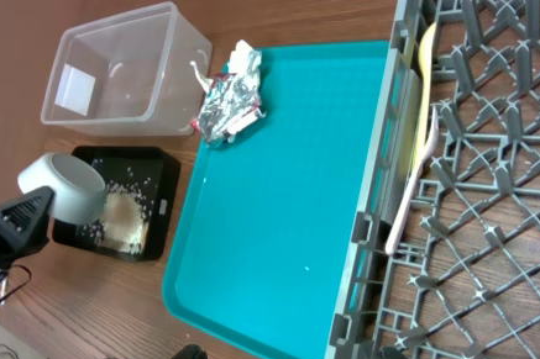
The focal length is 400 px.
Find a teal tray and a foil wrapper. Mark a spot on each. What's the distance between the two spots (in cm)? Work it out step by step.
Teal tray: pixel (251, 281), depth ≈ 53.8 cm
Foil wrapper: pixel (230, 112), depth ≈ 55.8 cm
Gap across the image ≈ 23.4 cm
Depth gap = 55.8 − 53.8 = 2.0 cm
Total distance = √(gap across the image² + depth gap²) = √(23.4² + 2.0²) = 23.5 cm
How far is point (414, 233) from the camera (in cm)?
43.0
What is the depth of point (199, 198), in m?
0.619
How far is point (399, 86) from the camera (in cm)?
39.3
